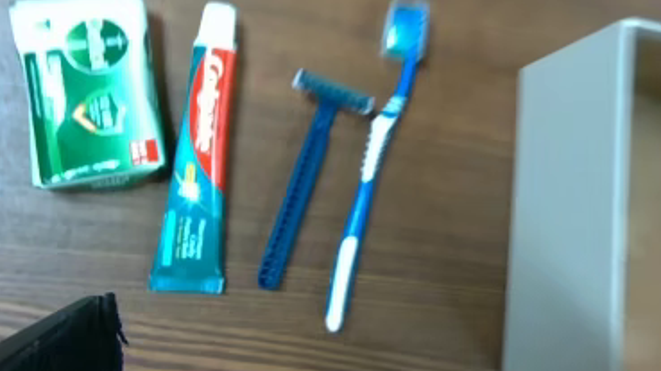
Q1. Which side of the frame, left or right, holds the toothpaste tube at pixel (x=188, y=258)?
A1. Left

Q2. Measuring the toothpaste tube's sideways offset from the gripper along the camera's right-to-left axis, is it positive or negative?
A2. Positive

